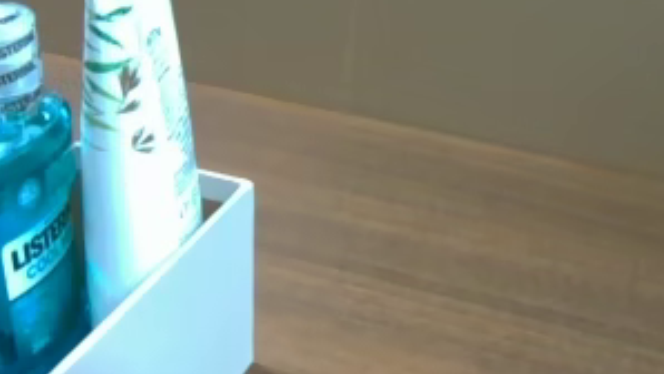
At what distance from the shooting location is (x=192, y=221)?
0.30 metres

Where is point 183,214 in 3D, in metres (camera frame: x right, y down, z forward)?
(-0.054, 0.010, 0.293)

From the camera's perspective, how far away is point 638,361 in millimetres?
381

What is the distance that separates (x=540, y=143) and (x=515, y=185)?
74 mm

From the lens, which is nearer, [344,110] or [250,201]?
[250,201]

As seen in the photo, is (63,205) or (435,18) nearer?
(63,205)

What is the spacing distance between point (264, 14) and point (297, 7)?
0.107 feet

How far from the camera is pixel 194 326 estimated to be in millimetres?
304

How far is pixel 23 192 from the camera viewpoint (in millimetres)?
280

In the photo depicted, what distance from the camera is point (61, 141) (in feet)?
0.95

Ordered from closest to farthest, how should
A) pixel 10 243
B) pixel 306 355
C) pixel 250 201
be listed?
1. pixel 10 243
2. pixel 250 201
3. pixel 306 355

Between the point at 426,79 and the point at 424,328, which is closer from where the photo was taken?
the point at 424,328

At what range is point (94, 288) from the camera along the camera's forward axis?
0.990 feet

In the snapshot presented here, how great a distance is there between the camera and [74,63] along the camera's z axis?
28.42 inches

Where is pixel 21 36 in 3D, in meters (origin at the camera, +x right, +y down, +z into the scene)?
(-0.103, -0.051, 0.267)

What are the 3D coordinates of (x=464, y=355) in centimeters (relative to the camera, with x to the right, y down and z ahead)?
(7.2, 9.0, 38.3)

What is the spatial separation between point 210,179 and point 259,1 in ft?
1.14

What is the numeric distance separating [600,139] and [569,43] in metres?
0.09

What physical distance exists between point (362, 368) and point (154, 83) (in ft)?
0.61

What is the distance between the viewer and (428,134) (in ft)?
2.08

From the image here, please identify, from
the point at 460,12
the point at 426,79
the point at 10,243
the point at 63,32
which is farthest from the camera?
the point at 63,32

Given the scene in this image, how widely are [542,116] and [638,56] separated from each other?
9.5 centimetres

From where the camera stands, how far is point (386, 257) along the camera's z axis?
46.2 cm
